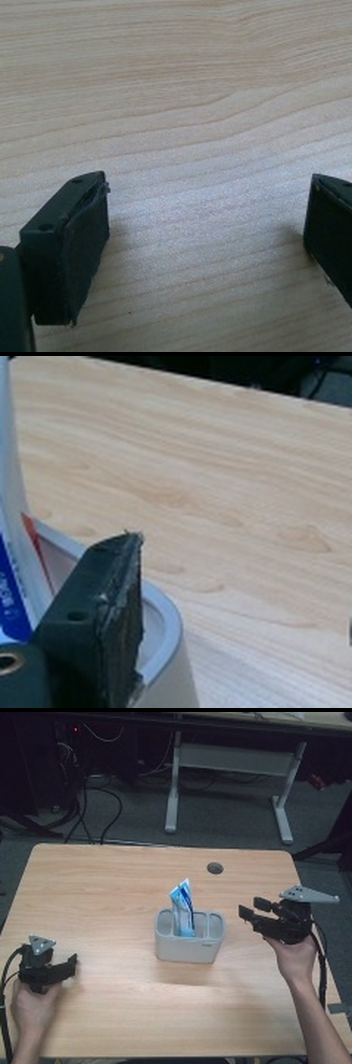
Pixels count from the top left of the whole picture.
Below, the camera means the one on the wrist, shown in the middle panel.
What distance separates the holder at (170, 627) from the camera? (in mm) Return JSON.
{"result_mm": 170}

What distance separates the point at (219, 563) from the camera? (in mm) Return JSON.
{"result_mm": 345}

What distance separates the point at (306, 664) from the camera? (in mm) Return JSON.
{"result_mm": 276}

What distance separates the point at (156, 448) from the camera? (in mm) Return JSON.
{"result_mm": 463}

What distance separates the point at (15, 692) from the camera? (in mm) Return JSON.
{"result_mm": 63}

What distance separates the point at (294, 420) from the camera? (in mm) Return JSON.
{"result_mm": 457}

